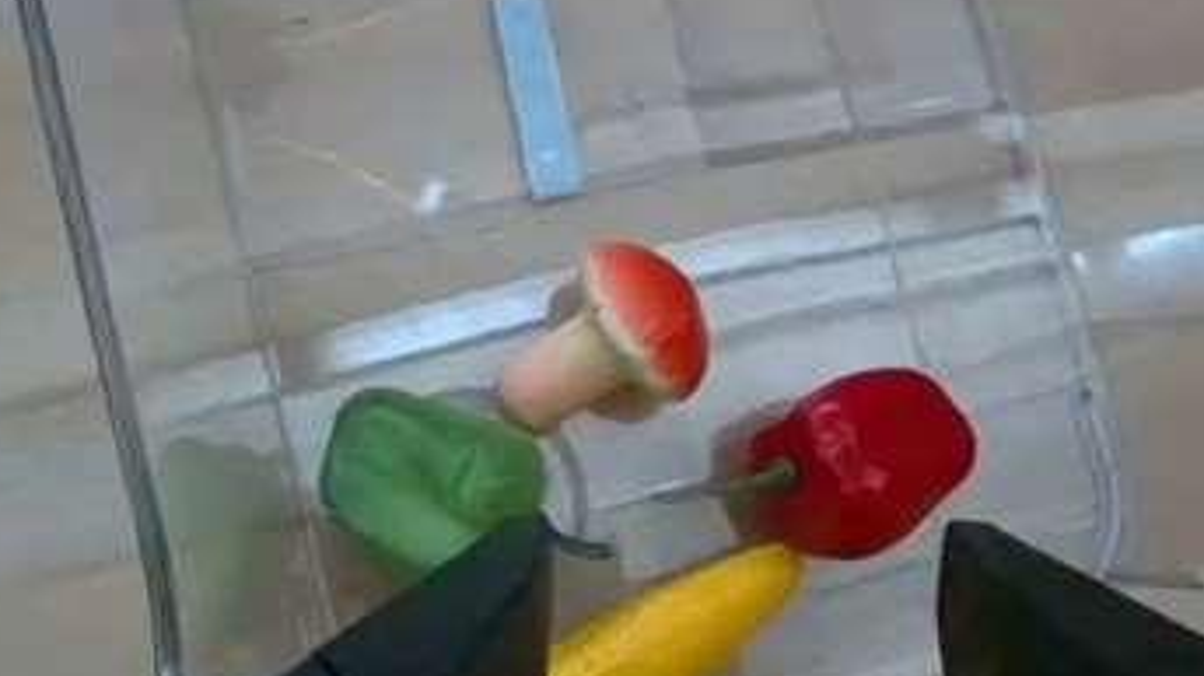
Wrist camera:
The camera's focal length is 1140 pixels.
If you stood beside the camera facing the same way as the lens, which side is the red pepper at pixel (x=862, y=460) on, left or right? right
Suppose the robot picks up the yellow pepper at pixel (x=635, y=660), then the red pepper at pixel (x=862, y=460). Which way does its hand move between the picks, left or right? right
